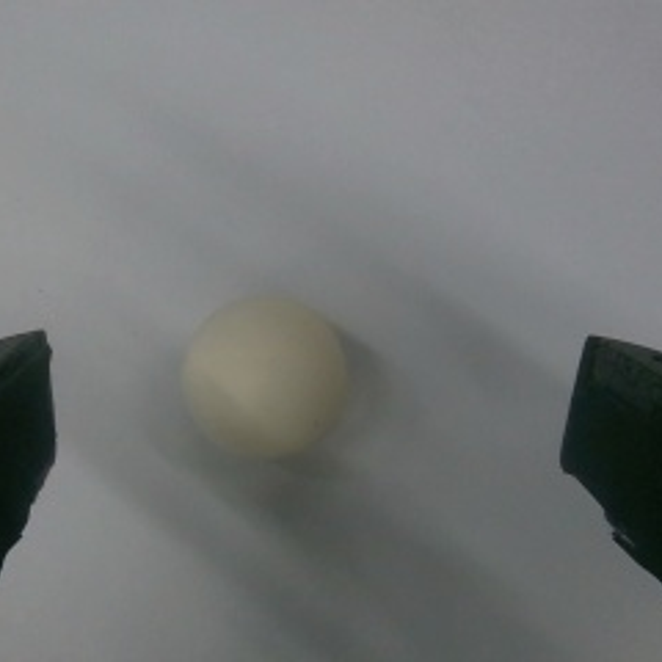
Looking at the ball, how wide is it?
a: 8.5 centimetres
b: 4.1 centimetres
b: 4.1 centimetres
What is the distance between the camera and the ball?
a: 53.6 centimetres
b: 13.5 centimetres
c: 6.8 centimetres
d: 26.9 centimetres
b: 13.5 centimetres
